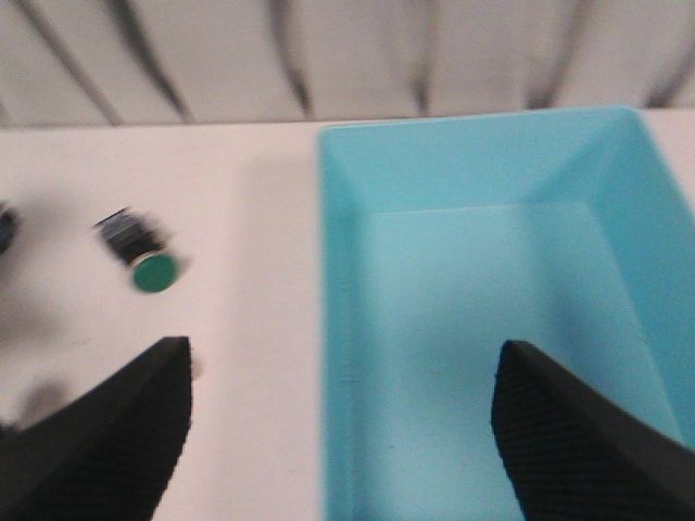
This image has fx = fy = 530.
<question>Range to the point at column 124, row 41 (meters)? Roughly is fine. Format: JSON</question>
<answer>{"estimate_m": 0.47}</answer>
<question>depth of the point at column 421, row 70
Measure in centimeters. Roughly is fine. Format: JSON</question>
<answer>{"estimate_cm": 50}</answer>
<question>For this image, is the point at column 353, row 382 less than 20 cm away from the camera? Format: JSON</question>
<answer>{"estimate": false}</answer>
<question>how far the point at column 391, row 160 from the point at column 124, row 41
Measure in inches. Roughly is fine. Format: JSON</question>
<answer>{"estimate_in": 10}</answer>
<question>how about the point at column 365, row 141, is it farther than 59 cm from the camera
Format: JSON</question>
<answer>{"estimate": false}</answer>
